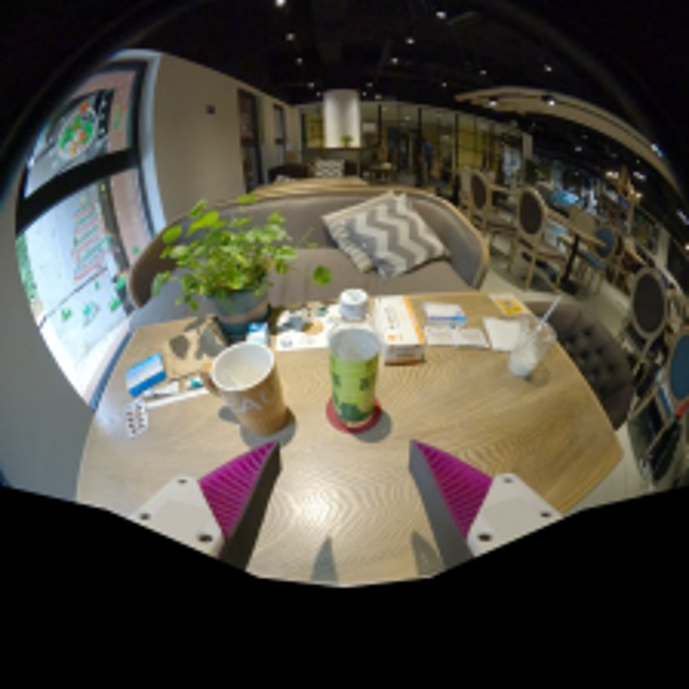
- Work out how far the spot at (426, 229) is from the camera's viewpoint. Answer in metres. Digits only.
= 1.25
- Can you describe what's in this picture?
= A gripper with two magenta-lined fingers faces a café table holding cups, small boxes and a potted plant, with a sofa behind it and more chairs and tables to the right.
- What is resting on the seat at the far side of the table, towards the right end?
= A grey and white zigzag cushion
- Estimate the extra distance from the camera to the leafy potted plant at (226, 259) compared with the spot at (487, 521). Answer in metres. Digits only.
= 0.38
- Report the point-to-point distance between the spot at (487, 521) and the leafy potted plant at (226, 259). Answer in metres. Digits only.
= 0.52
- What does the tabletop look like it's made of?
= It looks like wood, with a visible grain.
- Does the camera see the patterned cushion at (386, 232) from a shorter distance than the grey sofa at (309, 223)? (Y/N)
= Y
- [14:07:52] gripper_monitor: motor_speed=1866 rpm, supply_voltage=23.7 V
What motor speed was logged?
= 1866 rpm
